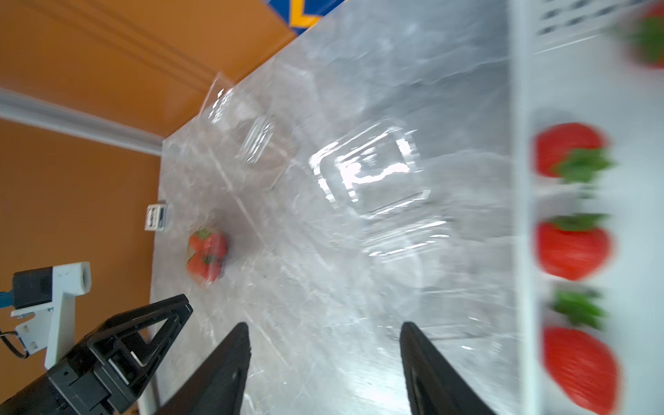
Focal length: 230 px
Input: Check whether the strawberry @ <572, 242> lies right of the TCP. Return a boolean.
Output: true
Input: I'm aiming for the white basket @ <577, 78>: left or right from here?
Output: Right!
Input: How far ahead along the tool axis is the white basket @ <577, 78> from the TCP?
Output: Around 14.1 cm forward.
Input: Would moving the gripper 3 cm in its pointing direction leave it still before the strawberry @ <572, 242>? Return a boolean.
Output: true
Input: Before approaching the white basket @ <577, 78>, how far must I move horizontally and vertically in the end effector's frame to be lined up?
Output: Shift 19.5 cm right and 8.7 cm up.
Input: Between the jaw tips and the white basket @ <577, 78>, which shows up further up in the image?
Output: In the image, the white basket @ <577, 78> appears further up.
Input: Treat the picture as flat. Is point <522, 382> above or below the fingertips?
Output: In the picture, point <522, 382> is below the fingertips.
